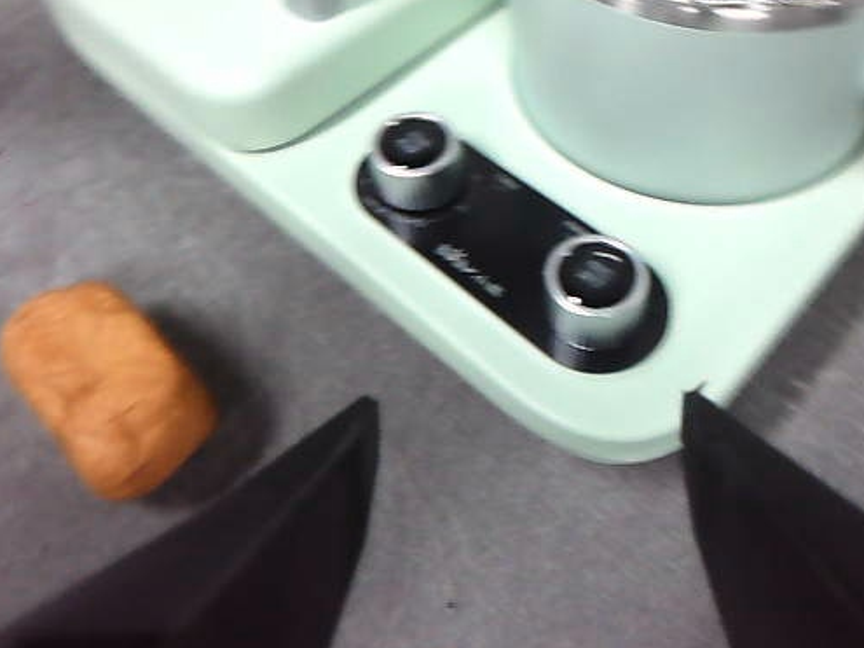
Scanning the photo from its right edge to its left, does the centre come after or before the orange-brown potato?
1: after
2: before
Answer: 2
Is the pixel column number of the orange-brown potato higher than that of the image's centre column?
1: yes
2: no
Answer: 2
